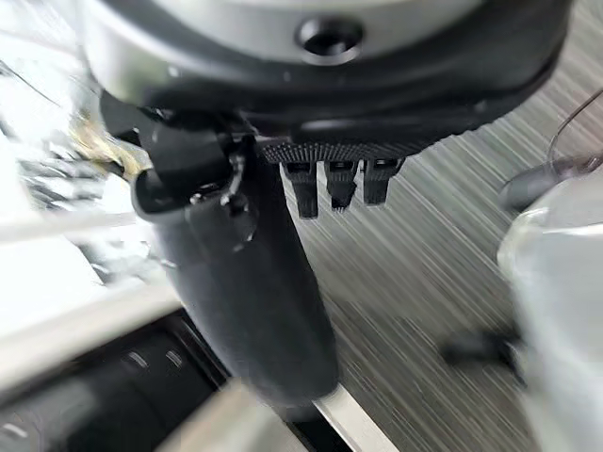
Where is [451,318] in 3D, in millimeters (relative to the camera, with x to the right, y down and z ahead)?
(328, 178, 612)

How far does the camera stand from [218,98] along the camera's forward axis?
5.1 cm

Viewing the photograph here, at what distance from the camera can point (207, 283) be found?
0.230 feet

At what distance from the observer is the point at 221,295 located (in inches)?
2.85

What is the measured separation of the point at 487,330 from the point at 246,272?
68.2 cm

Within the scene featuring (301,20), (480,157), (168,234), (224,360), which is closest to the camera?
(301,20)

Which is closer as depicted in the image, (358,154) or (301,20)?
(301,20)

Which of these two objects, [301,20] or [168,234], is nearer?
[301,20]

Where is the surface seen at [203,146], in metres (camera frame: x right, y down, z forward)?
(-0.020, -0.019, 0.059)

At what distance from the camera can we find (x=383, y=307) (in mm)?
669

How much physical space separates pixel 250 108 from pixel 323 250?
2.188 feet

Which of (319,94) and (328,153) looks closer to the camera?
(319,94)

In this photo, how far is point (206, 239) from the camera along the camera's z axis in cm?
6.4

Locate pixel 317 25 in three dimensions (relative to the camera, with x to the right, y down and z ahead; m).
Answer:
(0.003, -0.031, 0.042)

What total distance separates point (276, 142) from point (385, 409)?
812 mm

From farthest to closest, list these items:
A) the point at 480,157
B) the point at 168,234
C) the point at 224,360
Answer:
the point at 480,157
the point at 224,360
the point at 168,234

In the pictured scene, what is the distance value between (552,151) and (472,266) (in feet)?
0.821

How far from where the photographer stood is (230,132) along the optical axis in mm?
60

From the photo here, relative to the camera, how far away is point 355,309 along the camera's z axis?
2.293 ft

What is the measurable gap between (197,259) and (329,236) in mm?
643

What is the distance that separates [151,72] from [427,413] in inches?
32.24

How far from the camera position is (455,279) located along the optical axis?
0.599 m

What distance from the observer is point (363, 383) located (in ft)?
2.358
